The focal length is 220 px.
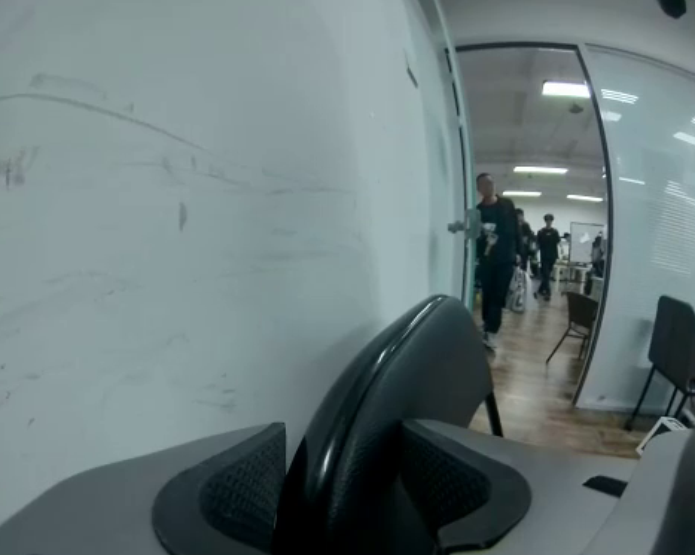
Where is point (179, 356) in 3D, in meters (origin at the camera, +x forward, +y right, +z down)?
(0.102, -0.094, 0.041)

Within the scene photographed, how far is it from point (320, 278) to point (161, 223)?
14.2 centimetres

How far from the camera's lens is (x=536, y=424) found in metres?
0.932

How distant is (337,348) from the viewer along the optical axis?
0.243 metres

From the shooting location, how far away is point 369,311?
0.315 metres

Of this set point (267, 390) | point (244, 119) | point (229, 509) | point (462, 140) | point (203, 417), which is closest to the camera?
point (229, 509)

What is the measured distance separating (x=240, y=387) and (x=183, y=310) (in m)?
0.069

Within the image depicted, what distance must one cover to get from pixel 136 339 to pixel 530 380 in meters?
2.182

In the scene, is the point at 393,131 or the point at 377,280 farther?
the point at 393,131

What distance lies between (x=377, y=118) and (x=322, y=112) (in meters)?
0.155

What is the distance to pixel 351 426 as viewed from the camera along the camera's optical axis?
2.81 inches

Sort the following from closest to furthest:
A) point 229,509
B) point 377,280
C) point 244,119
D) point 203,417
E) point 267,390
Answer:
point 229,509, point 203,417, point 244,119, point 267,390, point 377,280

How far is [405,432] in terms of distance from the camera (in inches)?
3.05

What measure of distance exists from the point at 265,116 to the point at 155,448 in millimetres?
232

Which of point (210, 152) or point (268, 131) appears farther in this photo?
point (268, 131)

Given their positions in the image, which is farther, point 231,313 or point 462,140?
point 462,140

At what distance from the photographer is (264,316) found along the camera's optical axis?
157 millimetres

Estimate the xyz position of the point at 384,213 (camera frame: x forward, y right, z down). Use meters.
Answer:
(0.348, 0.057, -0.100)

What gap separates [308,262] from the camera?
200mm

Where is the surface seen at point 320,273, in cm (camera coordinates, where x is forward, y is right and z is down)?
(21.5, -2.5, -0.5)

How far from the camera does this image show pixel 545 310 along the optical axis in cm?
333.8

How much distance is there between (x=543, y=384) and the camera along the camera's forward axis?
1.312 m

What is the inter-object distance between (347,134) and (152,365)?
0.936 feet
